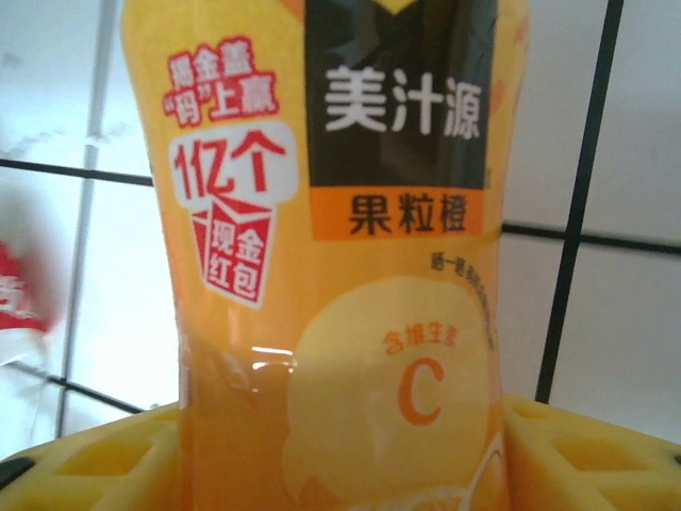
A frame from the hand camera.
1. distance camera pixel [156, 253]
around 17.7 centimeters
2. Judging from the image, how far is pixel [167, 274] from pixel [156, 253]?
around 1.0 centimeters
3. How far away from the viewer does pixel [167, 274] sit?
around 17.5 centimeters
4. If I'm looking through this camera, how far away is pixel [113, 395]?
around 18.7 centimeters
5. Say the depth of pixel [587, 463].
around 6.9 centimeters
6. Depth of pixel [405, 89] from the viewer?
around 4.2 centimeters
